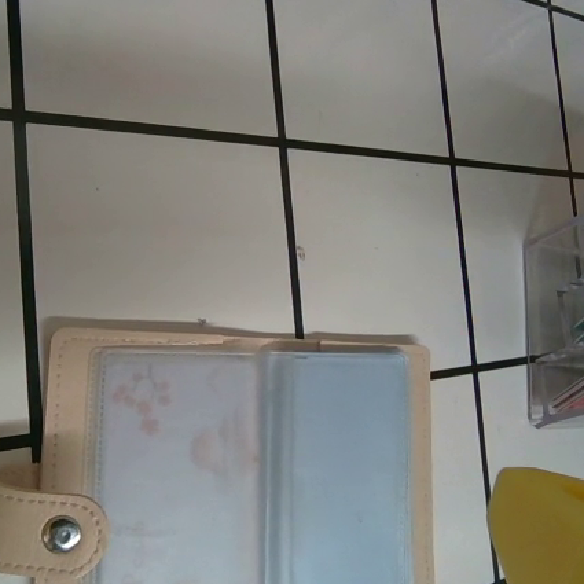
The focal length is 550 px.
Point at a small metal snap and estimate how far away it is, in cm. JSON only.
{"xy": [61, 535], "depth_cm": 15.1}
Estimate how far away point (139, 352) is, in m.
0.18
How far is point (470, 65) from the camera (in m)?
0.28
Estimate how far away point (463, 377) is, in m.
0.25
